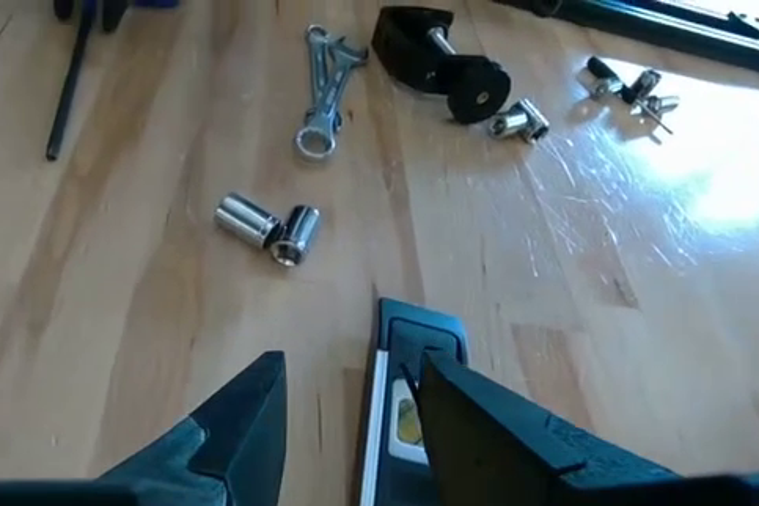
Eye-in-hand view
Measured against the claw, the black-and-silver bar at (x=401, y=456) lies right.
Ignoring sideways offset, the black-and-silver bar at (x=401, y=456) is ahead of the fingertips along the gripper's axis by 0.054 meters.
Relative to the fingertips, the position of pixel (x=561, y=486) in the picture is lower.
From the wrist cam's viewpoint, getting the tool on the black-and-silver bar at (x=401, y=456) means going down.
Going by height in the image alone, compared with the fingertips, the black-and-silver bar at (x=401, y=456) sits lower.
